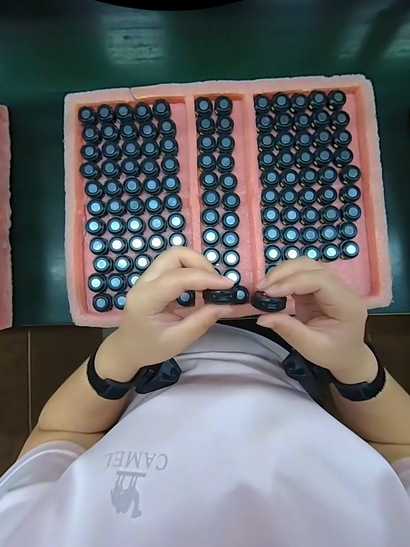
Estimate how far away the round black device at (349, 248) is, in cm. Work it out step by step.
Opposite edges: (340, 249), (359, 249)
Real span ~ 3.0 cm
Span in pixels = 359 - 340 = 19 px
Focal length ~ 210 px
Distance = focal length * real span / span in pixels = 210 * 3.0 / 19 = 33.2 cm
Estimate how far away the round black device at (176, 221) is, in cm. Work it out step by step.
Opposite edges: (176, 212), (176, 230)
Real span ~ 3.0 cm
Span in pixels = 230 - 212 = 18 px
Distance = focal length * real span / span in pixels = 210 * 3.0 / 18 = 35.0 cm
